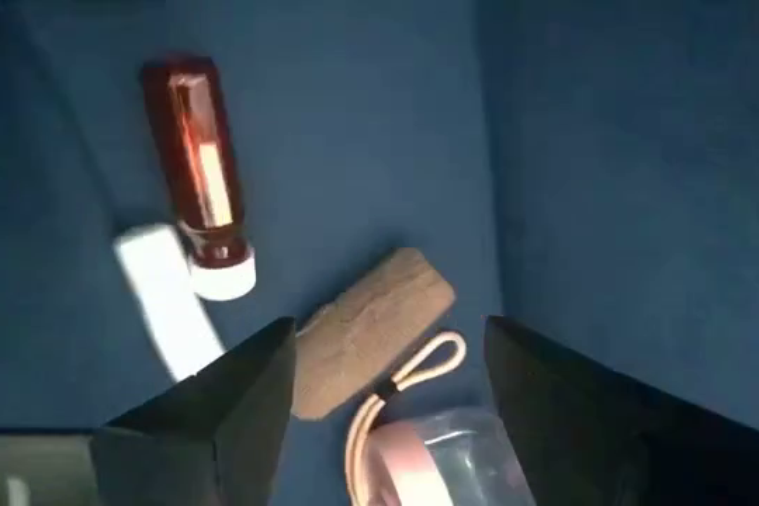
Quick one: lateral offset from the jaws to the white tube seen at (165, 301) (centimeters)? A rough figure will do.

9cm to the left

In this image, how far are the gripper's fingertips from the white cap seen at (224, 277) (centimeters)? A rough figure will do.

12cm

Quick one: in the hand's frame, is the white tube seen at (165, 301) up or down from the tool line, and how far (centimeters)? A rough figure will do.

4cm down

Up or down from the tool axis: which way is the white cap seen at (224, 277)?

down

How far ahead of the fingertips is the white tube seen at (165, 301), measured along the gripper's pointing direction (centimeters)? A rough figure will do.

9cm

